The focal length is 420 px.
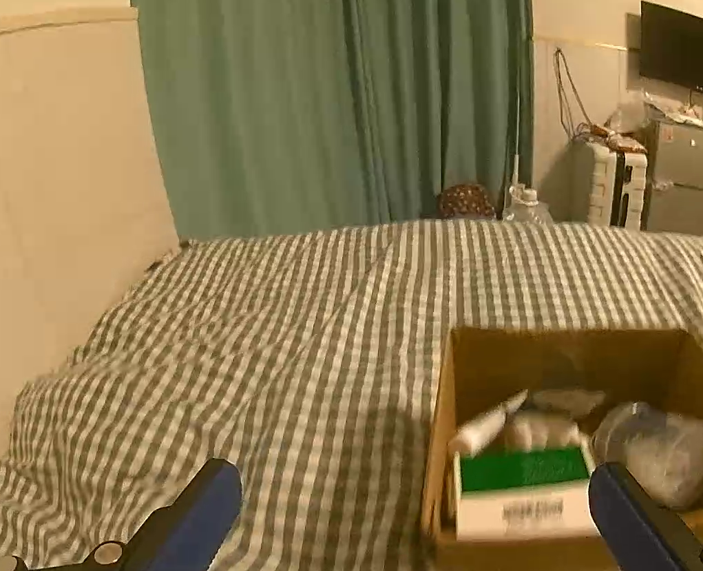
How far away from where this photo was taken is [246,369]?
1.500 feet

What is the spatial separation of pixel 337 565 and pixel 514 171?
2222 mm

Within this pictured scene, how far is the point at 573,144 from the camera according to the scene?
1919 millimetres

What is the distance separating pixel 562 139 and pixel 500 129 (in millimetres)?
342

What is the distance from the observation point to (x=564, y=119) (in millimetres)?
1904

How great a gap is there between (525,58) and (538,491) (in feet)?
7.341

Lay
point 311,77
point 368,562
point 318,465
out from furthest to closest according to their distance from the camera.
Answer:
point 311,77
point 318,465
point 368,562

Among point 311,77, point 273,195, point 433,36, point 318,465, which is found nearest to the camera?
point 318,465

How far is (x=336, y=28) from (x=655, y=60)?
1641 millimetres

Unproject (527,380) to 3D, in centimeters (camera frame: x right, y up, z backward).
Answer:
(14.8, -7.9, -33.0)

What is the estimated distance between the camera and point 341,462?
0.340m

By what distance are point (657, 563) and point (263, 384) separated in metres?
0.414

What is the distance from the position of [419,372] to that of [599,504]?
332 mm

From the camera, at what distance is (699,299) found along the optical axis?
16.39 inches

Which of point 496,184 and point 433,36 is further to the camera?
point 496,184

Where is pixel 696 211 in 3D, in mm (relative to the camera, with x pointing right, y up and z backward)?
(1620, 430, -1522)

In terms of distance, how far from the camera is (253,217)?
3.964ft

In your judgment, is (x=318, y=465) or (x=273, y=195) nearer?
(x=318, y=465)

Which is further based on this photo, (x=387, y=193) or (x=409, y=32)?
(x=387, y=193)

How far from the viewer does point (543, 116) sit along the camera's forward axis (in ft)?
6.370

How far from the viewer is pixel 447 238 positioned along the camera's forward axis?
25.22 inches

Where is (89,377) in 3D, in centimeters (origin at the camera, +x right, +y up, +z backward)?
(-29.9, -9.0, -40.5)

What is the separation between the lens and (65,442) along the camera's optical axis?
345 mm
